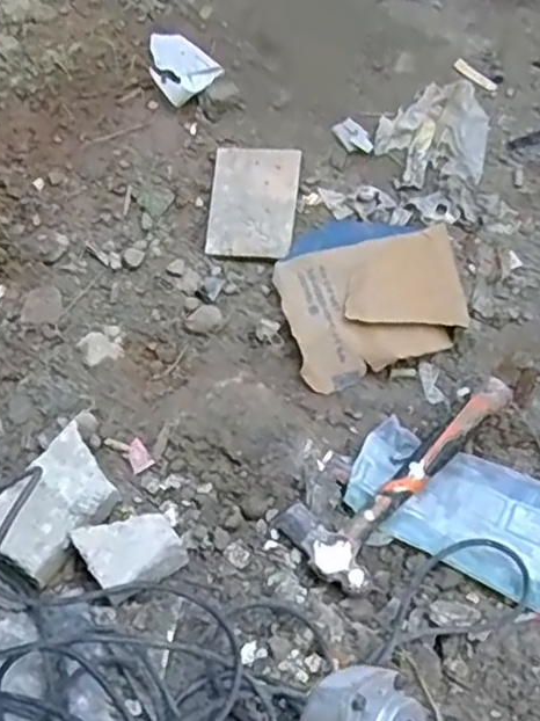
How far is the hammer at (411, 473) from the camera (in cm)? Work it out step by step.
Edges: (490, 378), (331, 581)
True size across the line of sight ≈ 24.2 cm
Apparent size = sqrt((490 - 331)^2 + (581 - 378)^2) = 258 px
Focal length ≈ 750 px
Depth = focal length * true size / apparent size = 750 * 24.2 / 258 = 70.3 cm
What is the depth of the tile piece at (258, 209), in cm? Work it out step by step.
Edges: (253, 148), (253, 258)
True size across the line of sight ≈ 12.7 cm
Apparent size = 258 - 148 = 110 px
Depth = focal length * true size / apparent size = 750 * 12.7 / 110 = 86.6 cm
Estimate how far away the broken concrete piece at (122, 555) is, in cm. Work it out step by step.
Edges: (84, 562), (183, 540)
True size across the line of sight ≈ 8.9 cm
Apparent size = sqrt((183 - 84)^2 + (562 - 540)^2) = 101 px
Depth = focal length * true size / apparent size = 750 * 8.9 / 101 = 66.1 cm
